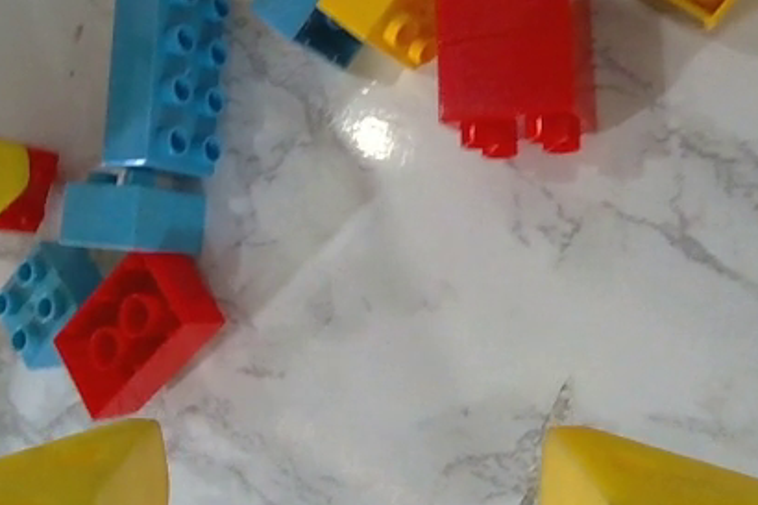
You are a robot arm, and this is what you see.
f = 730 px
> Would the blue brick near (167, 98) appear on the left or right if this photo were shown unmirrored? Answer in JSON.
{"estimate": "left"}
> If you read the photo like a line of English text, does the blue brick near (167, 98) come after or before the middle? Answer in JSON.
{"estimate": "before"}
